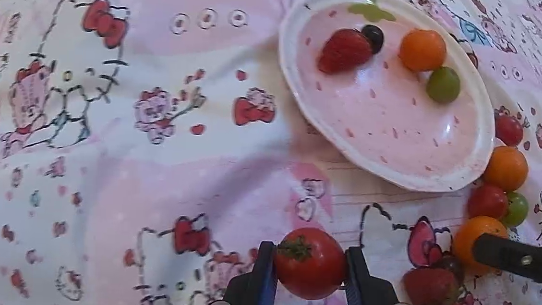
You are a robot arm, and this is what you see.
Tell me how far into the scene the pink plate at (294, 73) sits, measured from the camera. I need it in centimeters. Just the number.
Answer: 18
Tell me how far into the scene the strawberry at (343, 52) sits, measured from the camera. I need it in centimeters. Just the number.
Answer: 20
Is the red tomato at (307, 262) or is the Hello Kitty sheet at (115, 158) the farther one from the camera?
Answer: Hello Kitty sheet
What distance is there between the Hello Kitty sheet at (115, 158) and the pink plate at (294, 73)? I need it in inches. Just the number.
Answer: 5
